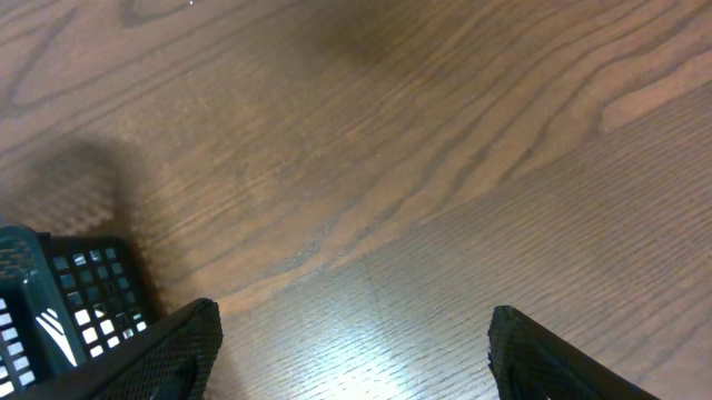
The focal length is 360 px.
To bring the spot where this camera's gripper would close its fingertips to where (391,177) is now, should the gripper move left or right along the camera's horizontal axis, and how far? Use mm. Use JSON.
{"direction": "right", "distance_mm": 29}

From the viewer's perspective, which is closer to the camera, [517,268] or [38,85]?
[517,268]

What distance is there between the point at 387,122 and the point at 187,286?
0.20 metres

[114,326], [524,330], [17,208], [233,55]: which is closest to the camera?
[524,330]

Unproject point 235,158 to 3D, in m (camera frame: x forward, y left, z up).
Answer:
(0.284, 0.092, 0.032)

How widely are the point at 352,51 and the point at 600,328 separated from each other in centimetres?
27.3

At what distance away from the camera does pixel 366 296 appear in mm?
275

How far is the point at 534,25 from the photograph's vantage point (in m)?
0.26

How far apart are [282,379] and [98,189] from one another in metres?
0.22

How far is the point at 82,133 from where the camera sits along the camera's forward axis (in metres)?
0.30

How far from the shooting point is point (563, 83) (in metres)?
0.26

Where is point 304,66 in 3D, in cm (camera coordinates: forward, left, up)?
(27.8, 3.7, 10.2)

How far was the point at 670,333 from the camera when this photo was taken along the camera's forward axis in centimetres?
25.3

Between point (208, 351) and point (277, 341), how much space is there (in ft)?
0.67

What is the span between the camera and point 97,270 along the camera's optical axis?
9.82 inches

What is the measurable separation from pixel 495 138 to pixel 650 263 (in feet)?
0.46

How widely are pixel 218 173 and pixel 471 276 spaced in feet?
0.69

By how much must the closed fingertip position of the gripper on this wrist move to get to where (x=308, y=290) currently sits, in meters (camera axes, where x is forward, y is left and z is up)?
(0.184, 0.034, -0.037)

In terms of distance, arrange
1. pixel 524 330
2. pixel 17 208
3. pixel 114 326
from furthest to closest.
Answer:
1. pixel 17 208
2. pixel 114 326
3. pixel 524 330

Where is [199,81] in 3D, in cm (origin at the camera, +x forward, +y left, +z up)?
(28.6, 12.2, 9.3)

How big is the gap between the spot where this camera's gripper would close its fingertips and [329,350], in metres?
0.20

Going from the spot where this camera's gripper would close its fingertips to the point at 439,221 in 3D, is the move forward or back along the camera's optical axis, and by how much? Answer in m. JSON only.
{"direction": "forward", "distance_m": 0.174}

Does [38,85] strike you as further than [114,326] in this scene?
Yes

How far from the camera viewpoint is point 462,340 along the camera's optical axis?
26.8cm

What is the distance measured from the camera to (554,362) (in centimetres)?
6.7

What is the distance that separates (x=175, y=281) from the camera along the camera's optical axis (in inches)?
11.43

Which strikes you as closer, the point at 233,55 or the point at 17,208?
the point at 233,55
